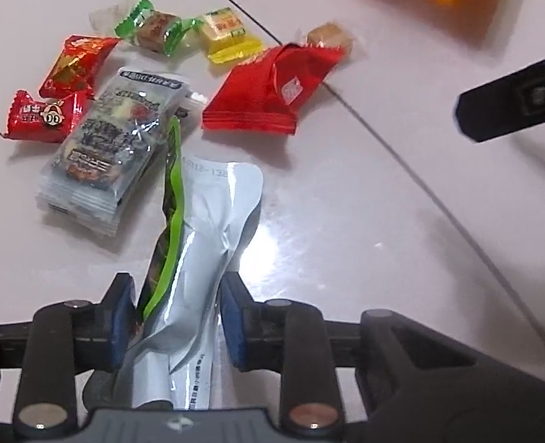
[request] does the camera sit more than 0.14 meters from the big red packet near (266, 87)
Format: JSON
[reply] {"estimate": true}
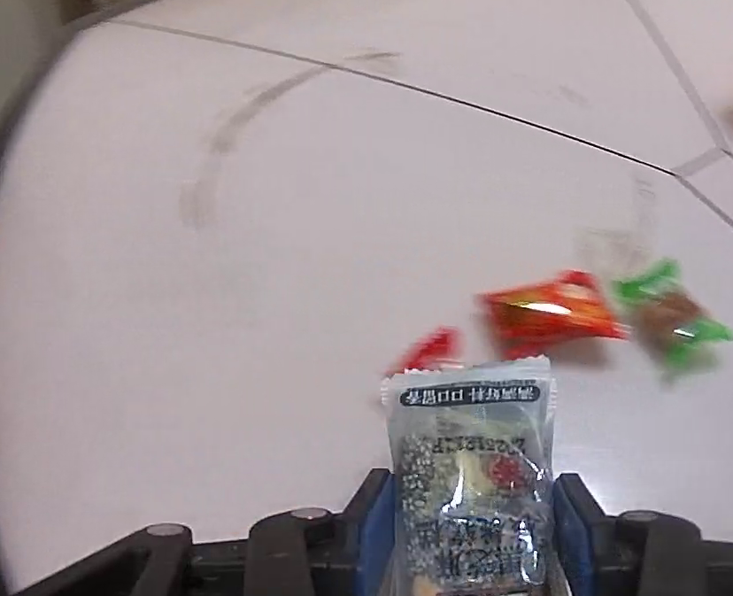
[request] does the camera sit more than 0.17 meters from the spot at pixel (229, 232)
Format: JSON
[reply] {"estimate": true}
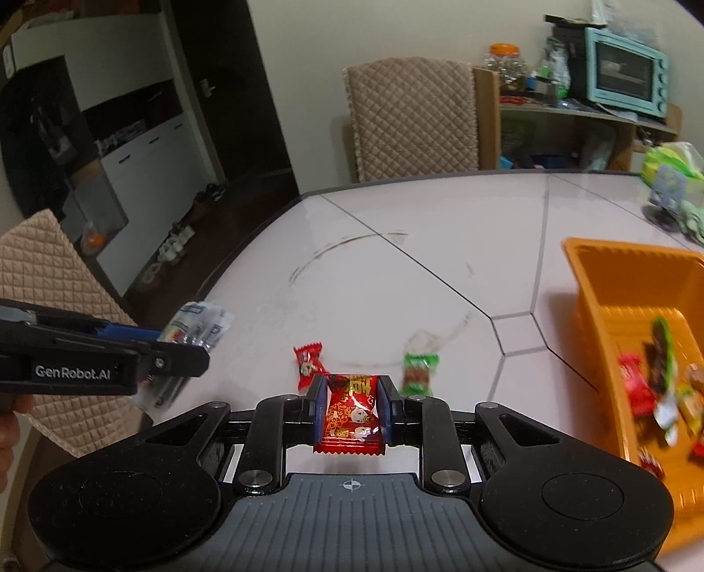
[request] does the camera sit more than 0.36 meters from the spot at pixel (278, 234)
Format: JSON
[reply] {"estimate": true}
